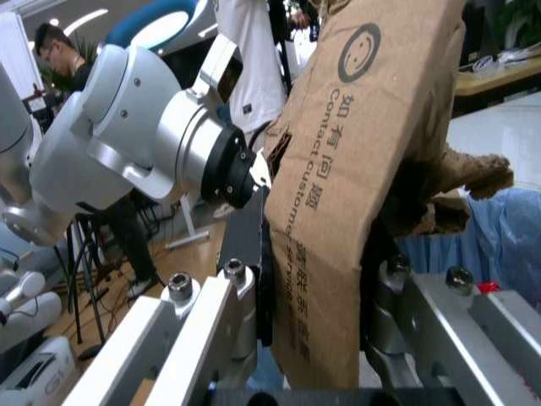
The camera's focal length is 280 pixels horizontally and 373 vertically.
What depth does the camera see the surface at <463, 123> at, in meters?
I'd say 0.727 m.
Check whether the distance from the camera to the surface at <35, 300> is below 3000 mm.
yes
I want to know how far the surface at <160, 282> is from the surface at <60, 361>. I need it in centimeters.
About 84.5 cm, straight-line.
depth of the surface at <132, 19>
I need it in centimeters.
Depth: 454.5 cm.
